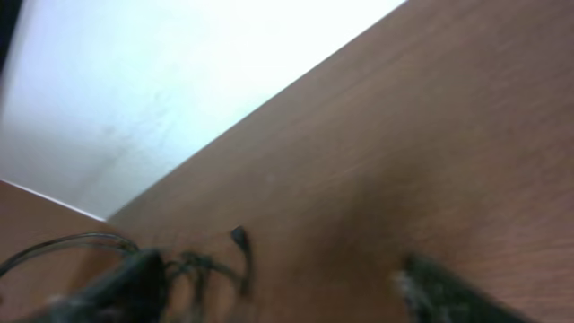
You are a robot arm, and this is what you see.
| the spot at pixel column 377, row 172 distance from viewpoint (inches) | 10.5 |
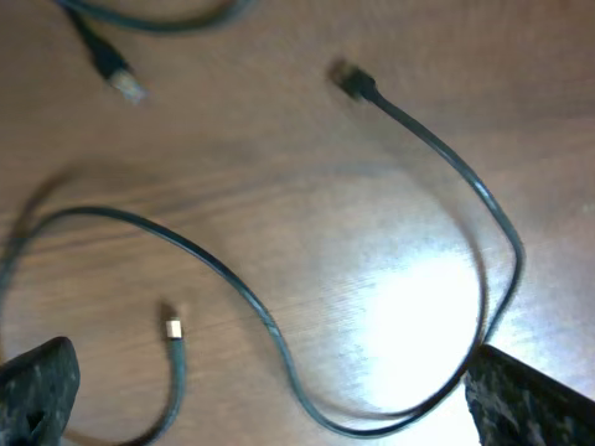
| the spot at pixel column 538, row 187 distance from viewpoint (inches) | 11.1 |
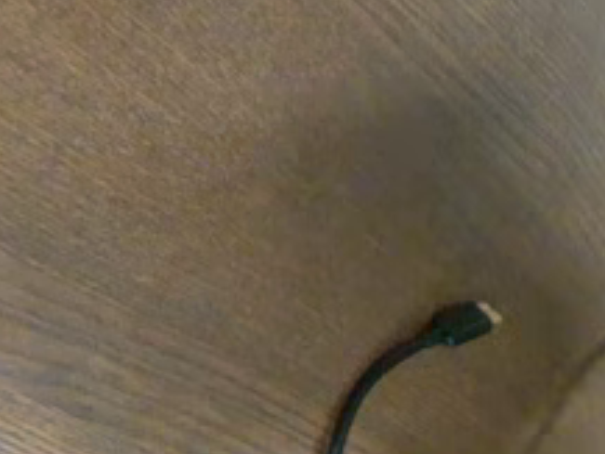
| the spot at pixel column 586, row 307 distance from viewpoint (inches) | 17.1 |
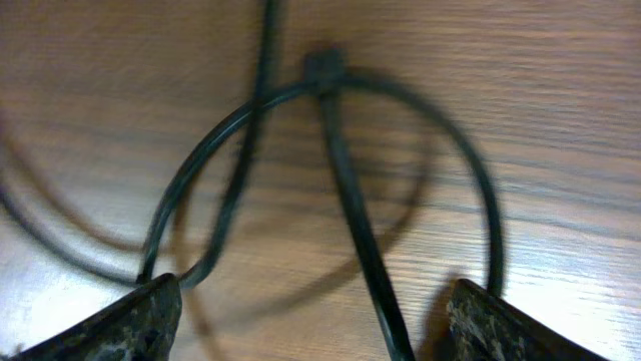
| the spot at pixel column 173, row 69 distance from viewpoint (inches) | 5.3 |
